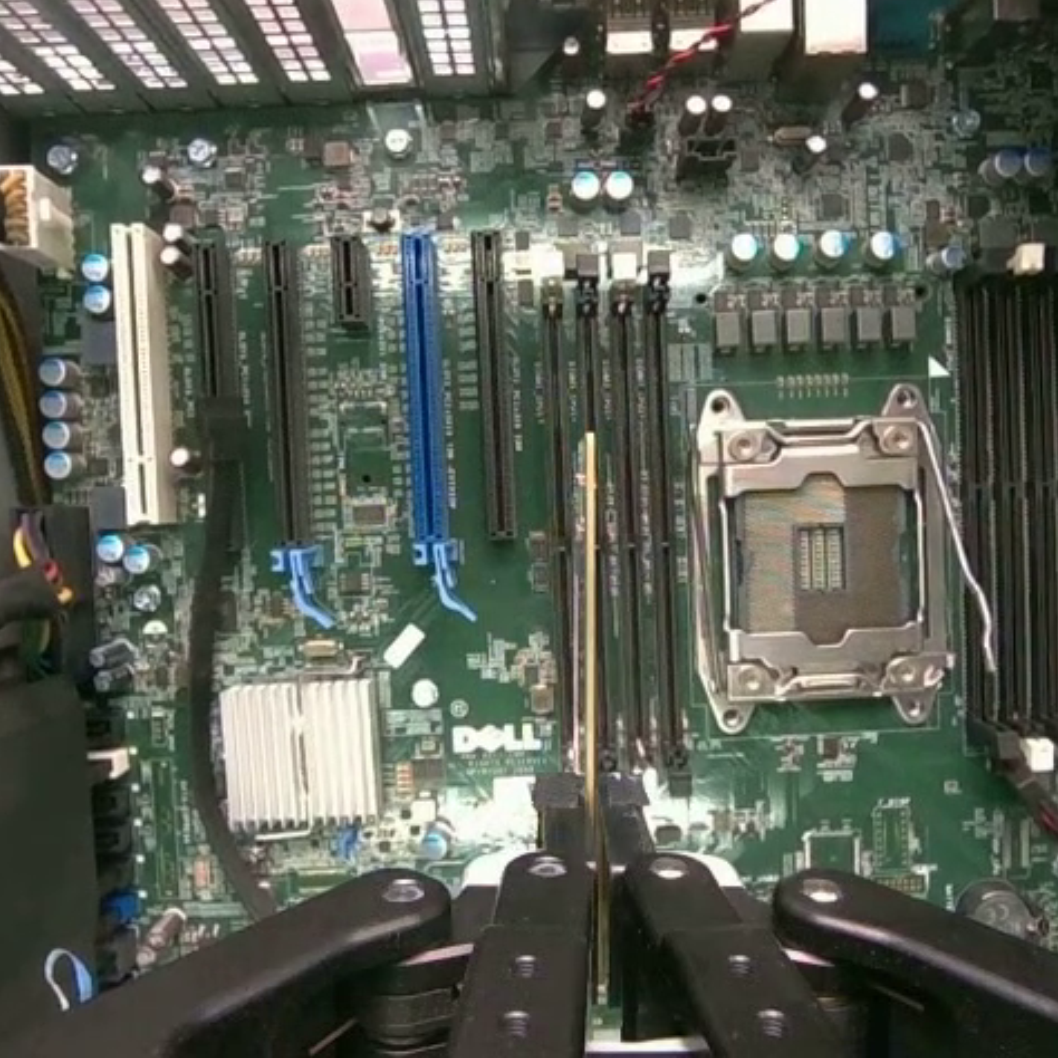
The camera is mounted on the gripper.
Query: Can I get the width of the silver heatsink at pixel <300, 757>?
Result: 46 millimeters.
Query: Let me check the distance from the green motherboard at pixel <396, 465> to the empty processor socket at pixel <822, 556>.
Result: 131 millimeters.
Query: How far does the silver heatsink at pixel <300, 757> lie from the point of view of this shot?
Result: 261 millimeters.
